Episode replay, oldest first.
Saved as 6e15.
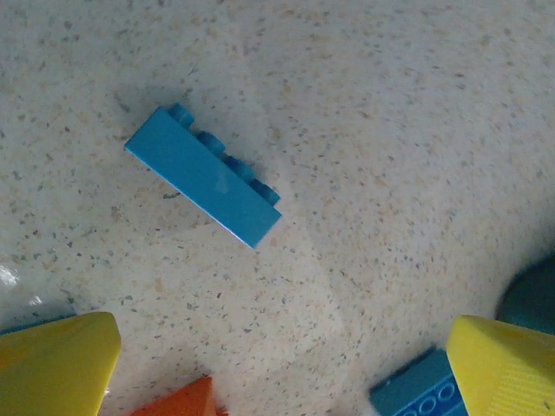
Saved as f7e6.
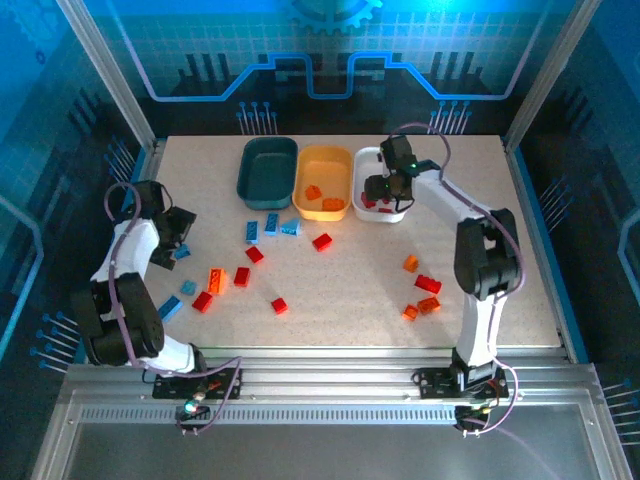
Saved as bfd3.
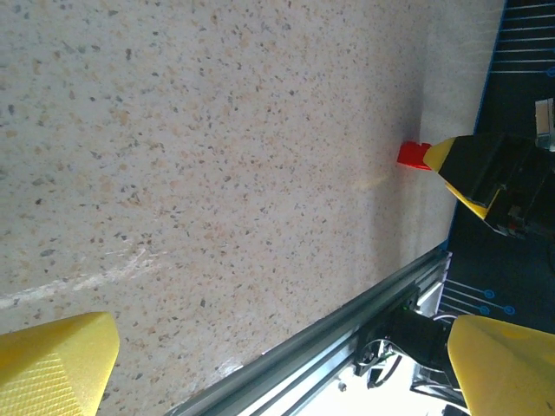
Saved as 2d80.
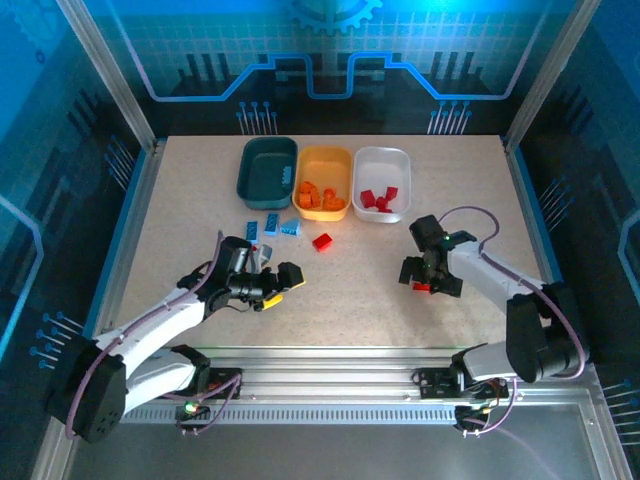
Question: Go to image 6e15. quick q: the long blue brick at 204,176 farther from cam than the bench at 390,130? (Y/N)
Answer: N

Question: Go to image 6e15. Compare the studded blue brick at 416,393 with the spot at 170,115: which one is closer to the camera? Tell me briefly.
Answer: The spot at 170,115 is closer to the camera.

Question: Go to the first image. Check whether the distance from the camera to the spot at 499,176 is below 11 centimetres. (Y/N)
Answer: N

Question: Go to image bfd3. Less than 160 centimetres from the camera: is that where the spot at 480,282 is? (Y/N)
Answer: Y

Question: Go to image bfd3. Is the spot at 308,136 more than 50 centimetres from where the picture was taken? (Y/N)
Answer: N

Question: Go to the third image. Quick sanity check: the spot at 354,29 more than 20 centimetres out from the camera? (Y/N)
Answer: Y

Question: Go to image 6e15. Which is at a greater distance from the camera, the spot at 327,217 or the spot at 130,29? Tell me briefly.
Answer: The spot at 327,217, it's more distant.

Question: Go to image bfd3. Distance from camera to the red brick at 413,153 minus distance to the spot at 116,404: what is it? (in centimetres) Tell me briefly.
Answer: The gap is 19.9 centimetres.

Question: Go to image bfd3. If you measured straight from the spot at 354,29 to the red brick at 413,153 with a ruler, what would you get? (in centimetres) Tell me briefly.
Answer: My estimate is 16.5 centimetres.

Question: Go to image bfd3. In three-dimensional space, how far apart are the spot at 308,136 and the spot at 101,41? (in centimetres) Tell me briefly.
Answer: Somewhere around 14.0 centimetres.

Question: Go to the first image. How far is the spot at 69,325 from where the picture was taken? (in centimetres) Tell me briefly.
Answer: 8.0 centimetres.

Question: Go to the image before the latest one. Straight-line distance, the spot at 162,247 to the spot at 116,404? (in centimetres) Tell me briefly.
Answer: Around 8.1 centimetres, point to point.

